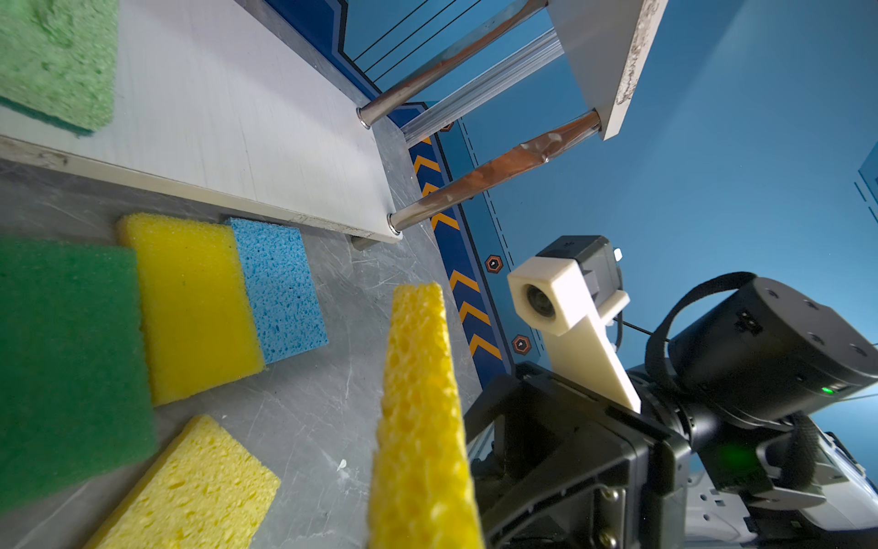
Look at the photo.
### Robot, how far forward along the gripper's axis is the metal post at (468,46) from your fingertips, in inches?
Estimated 15.5 in.

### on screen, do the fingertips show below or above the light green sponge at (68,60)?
The fingertips appear below the light green sponge at (68,60) in the image.

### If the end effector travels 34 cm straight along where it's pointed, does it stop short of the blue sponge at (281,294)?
no

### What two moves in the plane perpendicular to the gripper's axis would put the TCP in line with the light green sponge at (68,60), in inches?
Shift 6.3 in left and 4.1 in up.

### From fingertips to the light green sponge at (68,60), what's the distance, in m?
Roughly 0.217 m.

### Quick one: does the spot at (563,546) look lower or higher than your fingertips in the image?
In the image, the spot at (563,546) appears lower than the fingertips.

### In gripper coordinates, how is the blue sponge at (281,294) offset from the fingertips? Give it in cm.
Move the gripper 13.1 cm left, 5.8 cm down and 18.4 cm forward.

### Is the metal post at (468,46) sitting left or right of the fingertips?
From what I can see, right.

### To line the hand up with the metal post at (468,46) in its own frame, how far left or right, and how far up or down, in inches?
To center the metal post at (468,46) on the tool axis, the gripper moves 2.2 in right and 5.8 in up.

